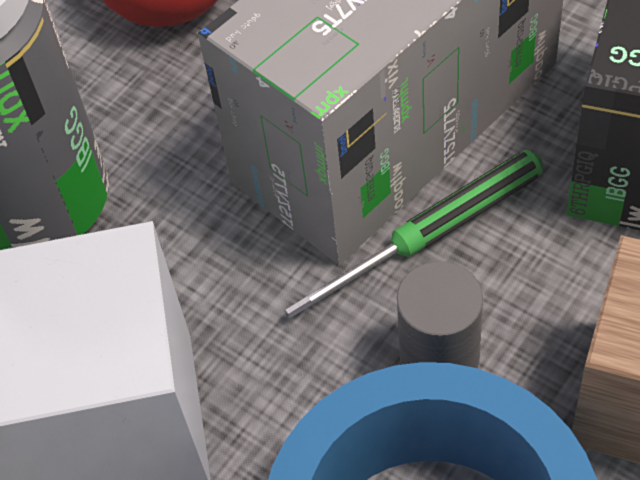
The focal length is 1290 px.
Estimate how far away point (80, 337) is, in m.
0.396
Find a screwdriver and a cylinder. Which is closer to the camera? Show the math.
Screwdriver: pixel (442, 218), depth: about 48.9 cm
Cylinder: pixel (440, 315), depth: about 43.1 cm
Depths: 43.1 < 48.9
Closer to the camera: cylinder
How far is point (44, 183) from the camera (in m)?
0.470
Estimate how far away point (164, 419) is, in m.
0.397
